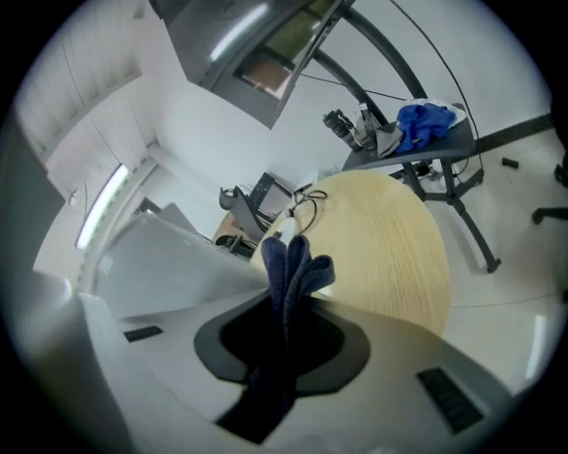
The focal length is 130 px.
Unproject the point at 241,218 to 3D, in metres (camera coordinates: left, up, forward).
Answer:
(0.426, 0.056, 1.262)

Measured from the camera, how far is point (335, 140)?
84.1cm

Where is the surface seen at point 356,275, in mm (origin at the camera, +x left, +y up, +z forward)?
(-91, -66, 154)

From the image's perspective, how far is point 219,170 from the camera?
1.676m

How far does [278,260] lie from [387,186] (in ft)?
0.670

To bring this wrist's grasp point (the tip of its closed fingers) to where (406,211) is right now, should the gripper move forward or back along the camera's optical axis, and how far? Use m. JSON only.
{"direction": "forward", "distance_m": 0.026}

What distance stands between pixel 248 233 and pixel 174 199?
5.999ft

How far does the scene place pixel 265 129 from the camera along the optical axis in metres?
0.946

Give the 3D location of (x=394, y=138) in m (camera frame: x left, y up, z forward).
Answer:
(-0.305, 0.240, 0.272)

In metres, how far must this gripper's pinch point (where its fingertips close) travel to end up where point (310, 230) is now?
0.216

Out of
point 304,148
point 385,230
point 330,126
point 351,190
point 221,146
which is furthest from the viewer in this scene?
point 221,146

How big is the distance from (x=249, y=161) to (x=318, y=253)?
4.600ft

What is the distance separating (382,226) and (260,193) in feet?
4.169

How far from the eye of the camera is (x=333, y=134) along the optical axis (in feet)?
2.640

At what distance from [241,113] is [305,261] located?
126.7 centimetres

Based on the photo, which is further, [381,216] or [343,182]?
[343,182]

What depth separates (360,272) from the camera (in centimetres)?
15.1

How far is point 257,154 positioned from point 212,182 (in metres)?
1.223

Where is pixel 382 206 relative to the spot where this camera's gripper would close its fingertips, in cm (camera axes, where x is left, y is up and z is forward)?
(-15.1, 8.0, 6.6)

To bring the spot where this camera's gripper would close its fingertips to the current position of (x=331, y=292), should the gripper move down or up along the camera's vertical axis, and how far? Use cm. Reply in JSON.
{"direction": "down", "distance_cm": 4.3}

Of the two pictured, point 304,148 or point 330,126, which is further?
point 304,148

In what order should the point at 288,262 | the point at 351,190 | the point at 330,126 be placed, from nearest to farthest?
the point at 288,262 < the point at 351,190 < the point at 330,126

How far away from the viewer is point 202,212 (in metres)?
2.170

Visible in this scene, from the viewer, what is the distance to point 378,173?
20.7cm

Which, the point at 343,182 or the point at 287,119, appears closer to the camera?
the point at 343,182

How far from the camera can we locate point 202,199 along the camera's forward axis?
2182 mm

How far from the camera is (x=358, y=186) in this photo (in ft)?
0.795
